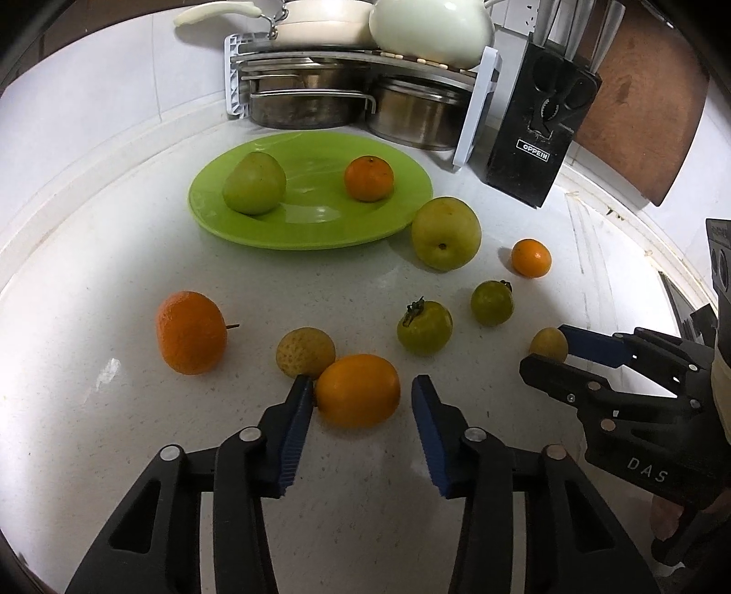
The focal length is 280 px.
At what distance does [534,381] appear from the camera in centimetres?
13.2

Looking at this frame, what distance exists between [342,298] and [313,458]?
95 millimetres

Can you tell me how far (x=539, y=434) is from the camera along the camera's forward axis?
129 millimetres

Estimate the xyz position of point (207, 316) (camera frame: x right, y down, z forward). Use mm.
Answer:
(-73, 3, 118)

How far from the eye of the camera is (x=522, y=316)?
0.181 m

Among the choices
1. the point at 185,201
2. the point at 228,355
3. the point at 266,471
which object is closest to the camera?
the point at 266,471

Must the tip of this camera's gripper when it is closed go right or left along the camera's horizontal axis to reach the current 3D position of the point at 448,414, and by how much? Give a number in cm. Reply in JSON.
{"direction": "right", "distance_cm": 2.9}

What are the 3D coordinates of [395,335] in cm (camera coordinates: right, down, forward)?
(1.9, 1.4, 16.0)

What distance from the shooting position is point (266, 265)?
0.594 ft

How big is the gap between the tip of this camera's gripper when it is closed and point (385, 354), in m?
0.027

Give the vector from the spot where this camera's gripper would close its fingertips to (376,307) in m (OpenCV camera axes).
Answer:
(0.009, -0.037, 0.040)

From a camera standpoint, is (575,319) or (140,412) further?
(575,319)

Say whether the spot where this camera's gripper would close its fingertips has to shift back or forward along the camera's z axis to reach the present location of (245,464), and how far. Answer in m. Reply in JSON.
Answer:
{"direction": "back", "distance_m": 0.069}

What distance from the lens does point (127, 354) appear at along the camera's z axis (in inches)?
5.02

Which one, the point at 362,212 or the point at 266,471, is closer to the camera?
the point at 266,471

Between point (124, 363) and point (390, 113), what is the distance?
402mm

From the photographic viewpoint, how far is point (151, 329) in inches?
5.53

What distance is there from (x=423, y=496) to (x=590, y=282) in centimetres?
26.8

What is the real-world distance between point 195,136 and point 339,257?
1.281 ft

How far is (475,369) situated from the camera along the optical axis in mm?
152

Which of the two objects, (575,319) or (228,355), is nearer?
(228,355)

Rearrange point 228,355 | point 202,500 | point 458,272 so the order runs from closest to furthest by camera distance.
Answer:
point 202,500
point 228,355
point 458,272

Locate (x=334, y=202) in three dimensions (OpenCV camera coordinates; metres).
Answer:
(-0.024, -0.091, 0.225)

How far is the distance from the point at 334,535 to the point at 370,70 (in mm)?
516

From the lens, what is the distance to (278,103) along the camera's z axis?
0.308 metres

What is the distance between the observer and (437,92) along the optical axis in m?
0.270

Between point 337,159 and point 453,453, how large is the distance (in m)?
0.301
